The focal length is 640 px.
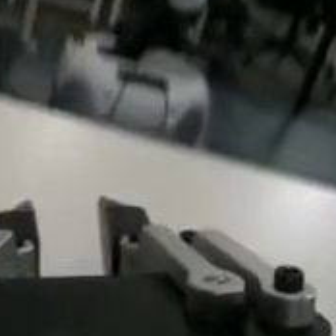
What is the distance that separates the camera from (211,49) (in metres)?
3.785

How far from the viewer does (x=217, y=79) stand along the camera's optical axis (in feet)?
11.005

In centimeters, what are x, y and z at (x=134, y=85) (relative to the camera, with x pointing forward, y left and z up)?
(213.5, 11.8, 27.6)

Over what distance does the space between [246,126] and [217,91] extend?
13.73 inches

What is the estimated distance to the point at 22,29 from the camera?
3.093 metres

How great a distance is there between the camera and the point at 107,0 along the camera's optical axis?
3.951m

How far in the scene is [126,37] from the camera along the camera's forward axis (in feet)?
7.689

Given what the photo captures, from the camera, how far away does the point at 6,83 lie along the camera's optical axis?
8.279ft

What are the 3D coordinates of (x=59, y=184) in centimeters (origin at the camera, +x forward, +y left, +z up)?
(40.6, 7.1, -1.0)

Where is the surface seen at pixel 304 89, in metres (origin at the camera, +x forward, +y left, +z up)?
(3.206, -0.647, 0.385)

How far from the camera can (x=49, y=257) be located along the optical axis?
34.2 centimetres

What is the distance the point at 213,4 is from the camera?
365.8cm

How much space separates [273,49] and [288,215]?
3621mm

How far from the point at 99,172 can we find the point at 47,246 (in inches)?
3.77

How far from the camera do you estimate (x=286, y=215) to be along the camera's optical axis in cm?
46.8
